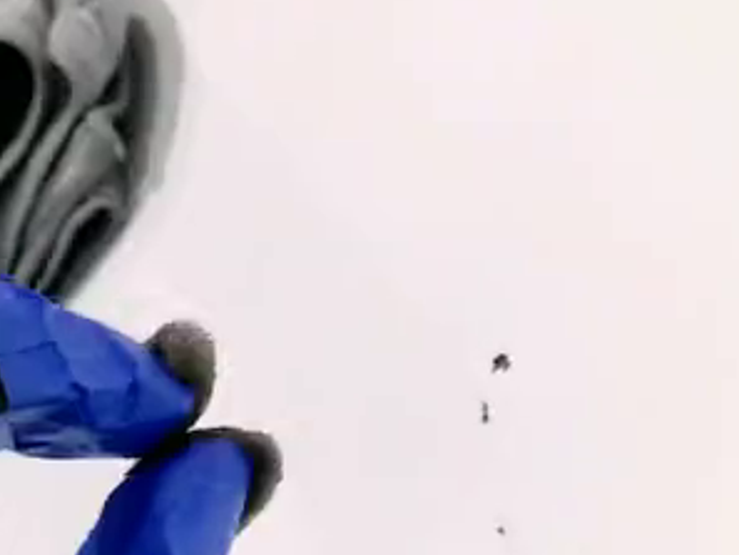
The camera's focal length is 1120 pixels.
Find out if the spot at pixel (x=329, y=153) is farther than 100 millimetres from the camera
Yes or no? Yes
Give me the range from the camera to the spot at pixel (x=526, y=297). The spot at pixel (x=526, y=297) lies at roughly 18 centimetres from the camera.
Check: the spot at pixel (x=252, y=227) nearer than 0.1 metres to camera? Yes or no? No
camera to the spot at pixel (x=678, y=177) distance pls From where the picture was taken, the spot at pixel (x=678, y=177) is about 16 centimetres away.
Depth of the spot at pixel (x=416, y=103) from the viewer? The z-distance from the camera to the spot at pixel (x=416, y=103) is 22 centimetres.
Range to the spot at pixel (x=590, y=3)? The estimated depth of the spot at pixel (x=590, y=3) from the camera is 19 centimetres.
